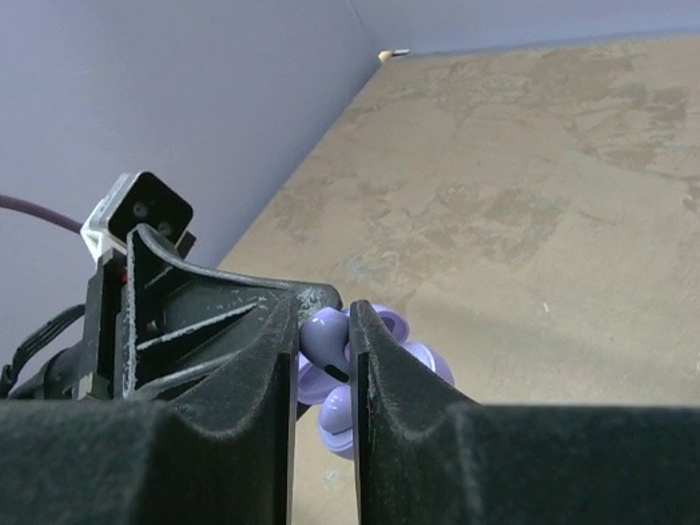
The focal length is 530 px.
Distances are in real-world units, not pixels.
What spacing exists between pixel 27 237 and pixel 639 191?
60.5 cm

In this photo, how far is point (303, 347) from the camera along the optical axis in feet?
0.489

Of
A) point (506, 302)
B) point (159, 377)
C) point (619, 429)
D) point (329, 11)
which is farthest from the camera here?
point (329, 11)

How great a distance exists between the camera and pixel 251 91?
711mm

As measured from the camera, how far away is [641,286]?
1.246 feet

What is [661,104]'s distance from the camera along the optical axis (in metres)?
0.473

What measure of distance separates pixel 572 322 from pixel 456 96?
357 millimetres

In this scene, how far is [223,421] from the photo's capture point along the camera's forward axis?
0.219 ft

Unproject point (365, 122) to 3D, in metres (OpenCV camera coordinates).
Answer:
(0.021, -0.193, 0.722)

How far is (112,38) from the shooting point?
1.901ft

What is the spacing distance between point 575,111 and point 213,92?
435 mm

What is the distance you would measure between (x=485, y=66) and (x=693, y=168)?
310mm

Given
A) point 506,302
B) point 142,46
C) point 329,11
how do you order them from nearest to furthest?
1. point 506,302
2. point 142,46
3. point 329,11

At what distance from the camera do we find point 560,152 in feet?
1.639

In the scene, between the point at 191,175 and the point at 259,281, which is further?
the point at 191,175

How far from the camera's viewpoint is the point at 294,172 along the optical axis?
735 mm

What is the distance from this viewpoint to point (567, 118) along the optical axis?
524 millimetres

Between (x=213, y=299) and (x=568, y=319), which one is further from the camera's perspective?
(x=568, y=319)

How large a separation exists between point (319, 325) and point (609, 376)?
0.279 meters

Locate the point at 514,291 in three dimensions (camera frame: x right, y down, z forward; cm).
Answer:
(13.3, 2.4, 43.1)

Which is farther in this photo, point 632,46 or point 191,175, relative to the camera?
point 191,175

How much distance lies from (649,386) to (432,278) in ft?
0.650

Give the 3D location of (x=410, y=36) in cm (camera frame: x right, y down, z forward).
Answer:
(9.0, -33.6, 77.8)
